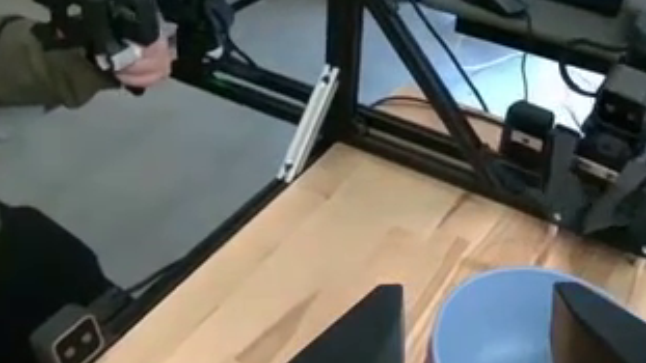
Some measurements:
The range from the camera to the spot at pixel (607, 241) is 0.76 meters.
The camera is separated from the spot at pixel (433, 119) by 0.94 meters.
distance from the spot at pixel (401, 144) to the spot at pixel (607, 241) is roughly 0.29 meters
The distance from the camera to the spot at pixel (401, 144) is 0.89 meters.
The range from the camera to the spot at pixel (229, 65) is 1.02 meters.
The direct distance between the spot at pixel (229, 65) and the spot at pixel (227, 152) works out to 1.29 meters.
